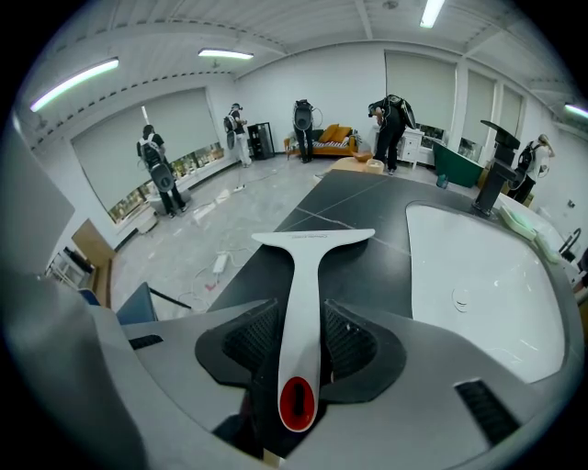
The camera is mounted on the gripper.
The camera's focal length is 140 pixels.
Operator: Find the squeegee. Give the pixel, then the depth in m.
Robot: (308, 267), 0.10 m
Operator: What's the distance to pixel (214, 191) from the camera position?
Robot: Approximately 2.44 m.
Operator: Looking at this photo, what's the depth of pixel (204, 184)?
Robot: Looks like 2.92 m.
